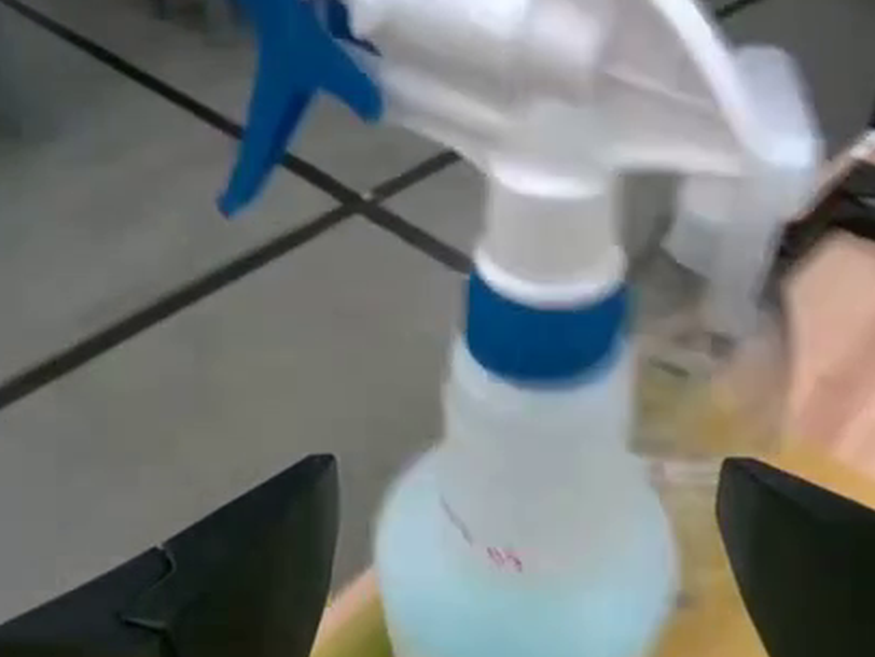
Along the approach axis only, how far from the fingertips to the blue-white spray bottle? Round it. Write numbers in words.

one inch

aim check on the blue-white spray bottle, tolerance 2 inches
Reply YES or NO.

NO

